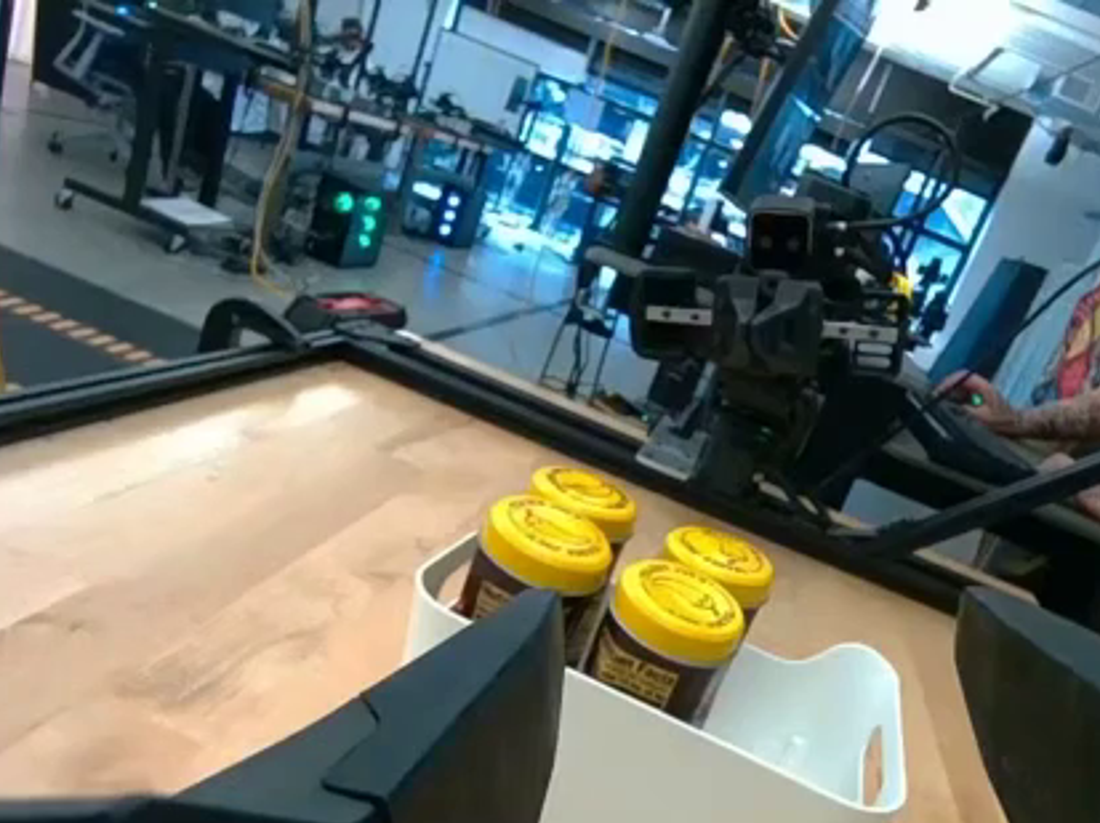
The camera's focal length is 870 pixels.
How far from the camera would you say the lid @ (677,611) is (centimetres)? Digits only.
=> 29.8
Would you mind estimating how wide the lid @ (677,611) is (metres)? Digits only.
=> 0.045
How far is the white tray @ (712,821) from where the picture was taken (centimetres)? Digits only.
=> 29.9
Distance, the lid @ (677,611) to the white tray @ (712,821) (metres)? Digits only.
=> 0.074
